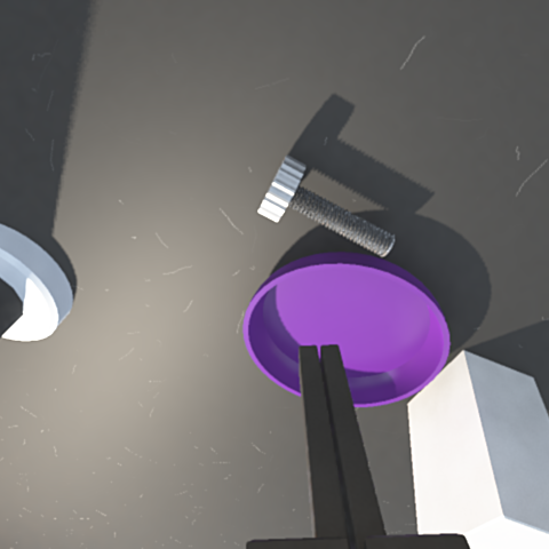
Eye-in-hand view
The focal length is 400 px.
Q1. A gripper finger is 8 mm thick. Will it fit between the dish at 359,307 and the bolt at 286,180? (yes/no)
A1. No.

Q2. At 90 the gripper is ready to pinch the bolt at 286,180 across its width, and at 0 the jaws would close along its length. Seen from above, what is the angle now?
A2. 28°.

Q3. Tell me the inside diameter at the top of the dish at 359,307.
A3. 110 mm.

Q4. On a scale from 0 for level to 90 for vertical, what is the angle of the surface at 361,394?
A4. 80°.

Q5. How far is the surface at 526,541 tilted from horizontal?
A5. 0°.

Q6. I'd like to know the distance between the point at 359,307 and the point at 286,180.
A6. 97 mm.

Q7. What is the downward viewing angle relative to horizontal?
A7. 51°.

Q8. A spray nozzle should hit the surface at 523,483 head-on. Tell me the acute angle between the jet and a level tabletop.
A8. 0°.

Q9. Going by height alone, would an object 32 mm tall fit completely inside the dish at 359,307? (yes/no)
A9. No.

